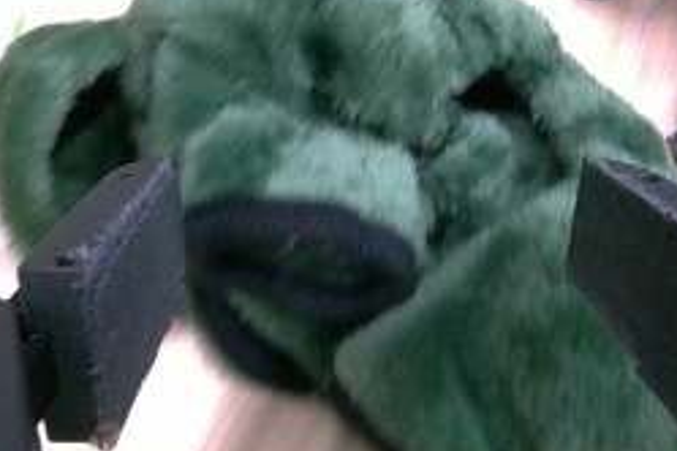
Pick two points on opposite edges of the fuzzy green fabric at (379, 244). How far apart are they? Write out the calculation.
True span ~ 11.7 cm
Endpoints: (237, 371), (579, 68)
Span in the image = sqrt((579 - 237)**2 + (371 - 68)**2) = 457 px
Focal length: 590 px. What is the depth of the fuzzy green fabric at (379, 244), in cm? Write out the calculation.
Depth = focal length * true span / span in the image = 590 * 11.7 / 457 = 15.1 cm
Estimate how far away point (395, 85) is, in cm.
14.6
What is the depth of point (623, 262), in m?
0.080
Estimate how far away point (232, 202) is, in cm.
12.8
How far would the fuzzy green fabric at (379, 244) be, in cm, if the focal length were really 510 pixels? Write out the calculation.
Depth = focal length * true span / span in the image = 510 * 11.7 / 457 = 13.1 cm
